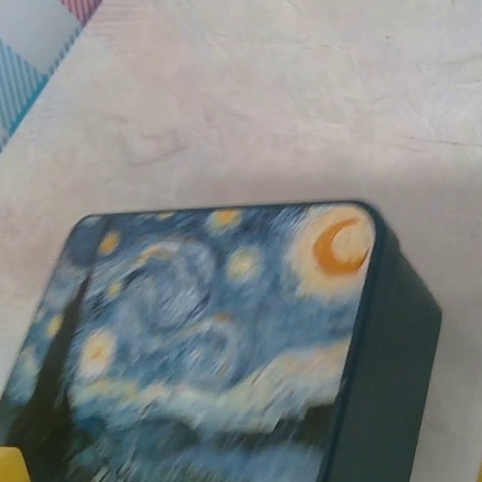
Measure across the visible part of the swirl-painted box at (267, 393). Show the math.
Real size ≈ 18.8 cm
Opposite edges: (4, 393), (425, 393)
Apparent size = 425 - 4 = 421 px
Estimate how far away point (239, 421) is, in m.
0.149
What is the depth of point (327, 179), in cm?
27.0
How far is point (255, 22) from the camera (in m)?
0.377
